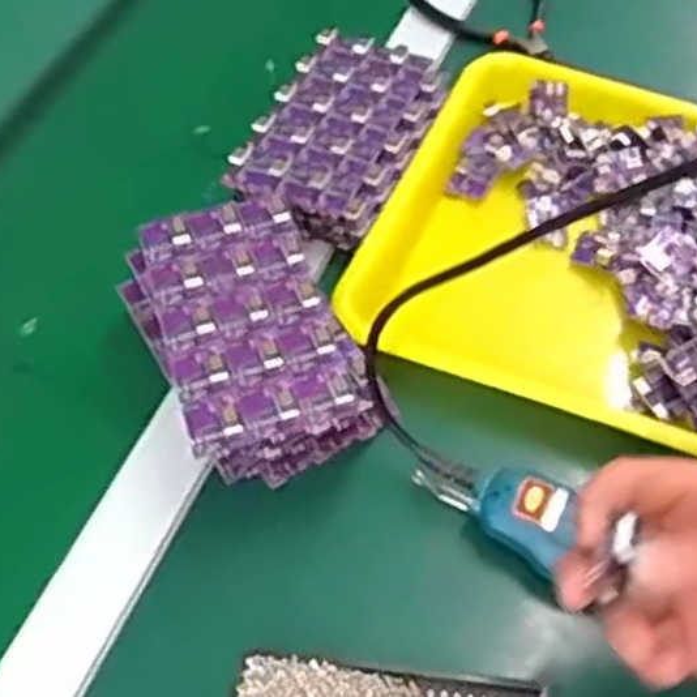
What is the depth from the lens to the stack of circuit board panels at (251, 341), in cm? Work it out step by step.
Edges: (176, 214), (299, 473)
Physical size across the line of sight ≈ 15.0 cm
Size in the image = √((299 - 176)² + (473 - 214)²) = 287 px
Focal length ≈ 990 px
Depth = focal length × physical size / size in the image = 990 × 15.0 / 287 = 51.7 cm
